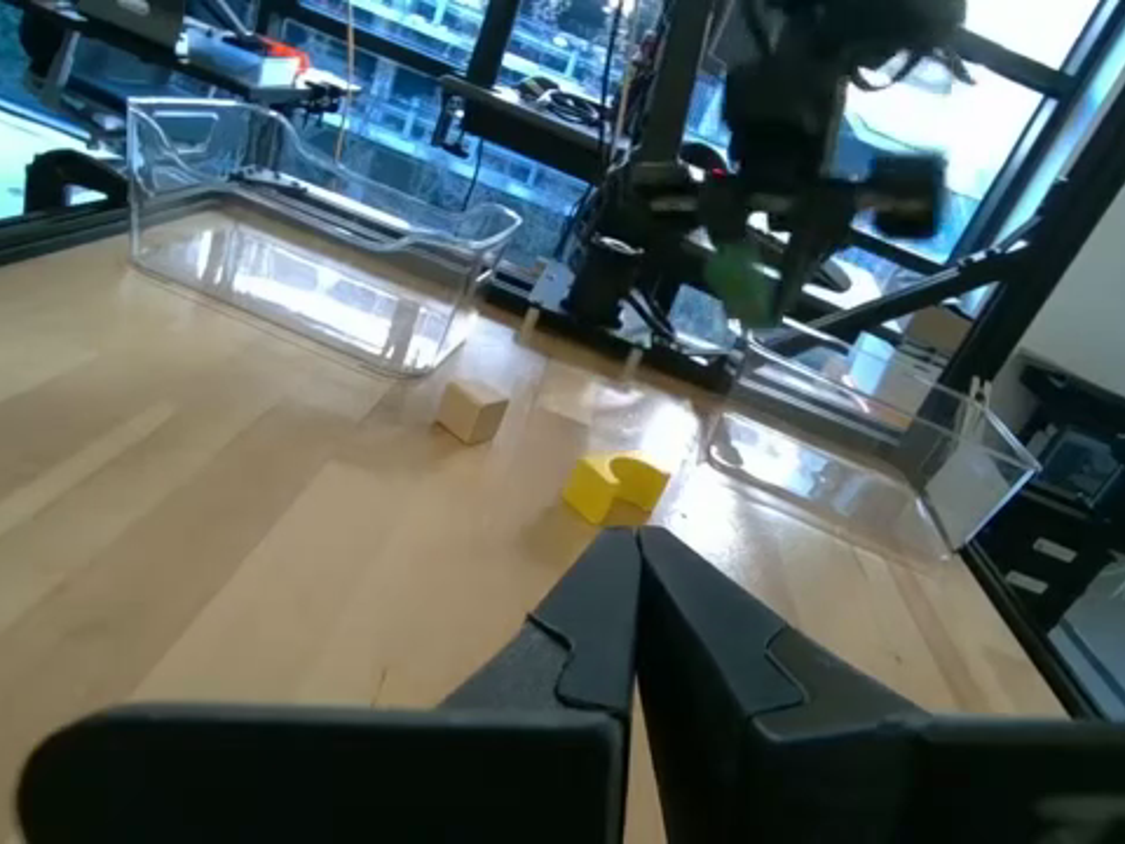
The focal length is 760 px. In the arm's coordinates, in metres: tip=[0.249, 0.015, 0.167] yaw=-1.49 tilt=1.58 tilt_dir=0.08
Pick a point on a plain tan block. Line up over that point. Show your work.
Plain tan block: at (472, 409)
Going straight down, the gripper lands: below the picture
Gap right in the picture ≈ -0.030 m
Gap up in the picture ≈ 0.366 m
Picture right, in the arm's axes = (cos(yaw), sin(yaw)) = (cos(-1.49), sin(-1.49)) = (0.081, -0.997)
Picture up, in the arm's axes = (-sin(yaw), cos(yaw)) = (0.997, 0.081)
Move = gap right × picture right + gap up × picture up = -0.030 × (0.081, -0.997) + 0.366 × (0.997, 0.081) = (0.362, 0.060) m
New position = tip + move = (0.249, 0.015) + (0.362, 0.060) = (0.611, 0.075) m
Length of the move = √(0.362² + 0.060²) = 0.367 m
Lined up already (within 0.02 m)? 0.367 ≥ 0.02, so no
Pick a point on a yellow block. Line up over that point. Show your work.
Yellow block: at (622, 477)
Going straight down, the gripper lands: below the picture
Gap right in the picture ≈ 0.075 m
Gap up in the picture ≈ 0.353 m
Picture right, in the arm's axes = (cos(yaw), sin(yaw)) = (cos(-1.49), sin(-1.49)) = (0.081, -0.997)
Picture up, in the arm's axes = (-sin(yaw), cos(yaw)) = (0.997, 0.081)
Move = gap right × picture right + gap up × picture up = 0.075 × (0.081, -0.997) + 0.353 × (0.997, 0.081) = (0.358, -0.046) m
New position = tip + move = (0.249, 0.015) + (0.358, -0.046) = (0.607, -0.031) m
Length of the move = √(0.358² + (-0.046)²) = 0.361 m
Lined up already (within 0.02 m)? 0.361 ≥ 0.02, so no
